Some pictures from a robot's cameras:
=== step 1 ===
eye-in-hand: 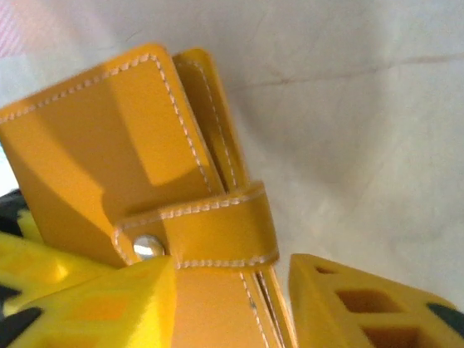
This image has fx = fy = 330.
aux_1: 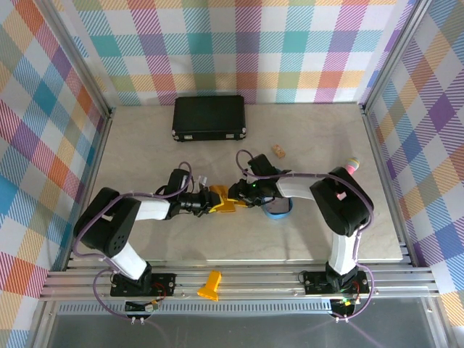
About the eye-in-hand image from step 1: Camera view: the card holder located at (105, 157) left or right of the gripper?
left
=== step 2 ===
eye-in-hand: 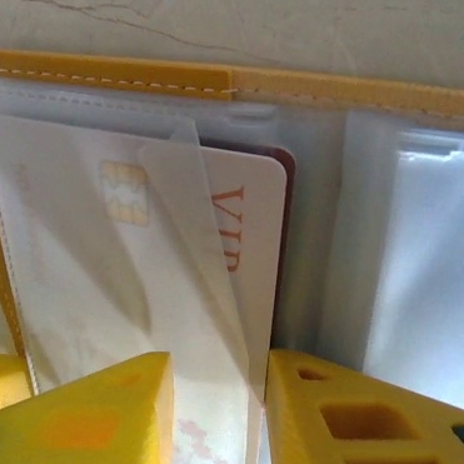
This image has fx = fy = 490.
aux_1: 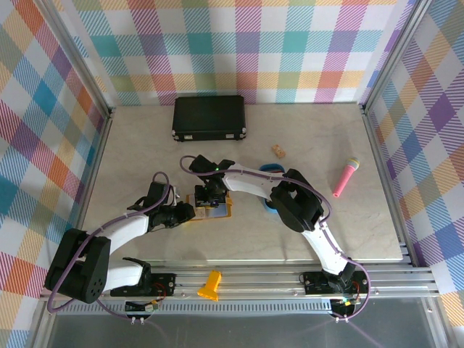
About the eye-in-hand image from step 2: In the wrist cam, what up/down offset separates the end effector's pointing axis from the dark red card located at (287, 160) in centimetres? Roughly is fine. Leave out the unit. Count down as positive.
-4
